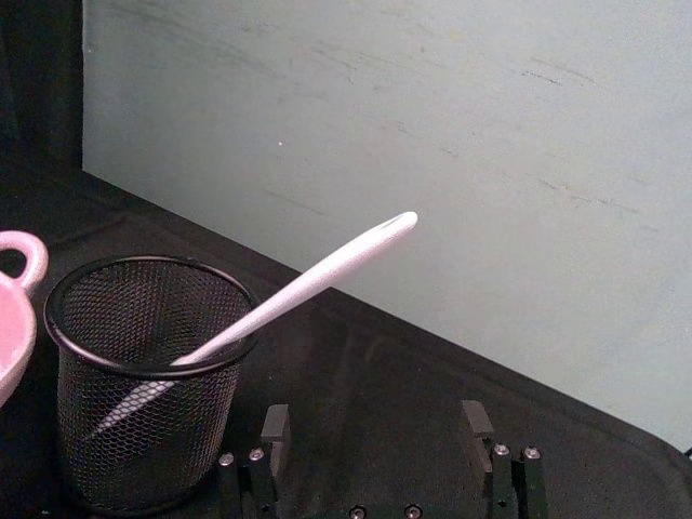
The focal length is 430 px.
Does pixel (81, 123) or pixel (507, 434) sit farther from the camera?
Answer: Pixel (81, 123).
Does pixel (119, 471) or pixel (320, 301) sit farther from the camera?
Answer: Pixel (320, 301).
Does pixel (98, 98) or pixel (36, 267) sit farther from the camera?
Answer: Pixel (98, 98).
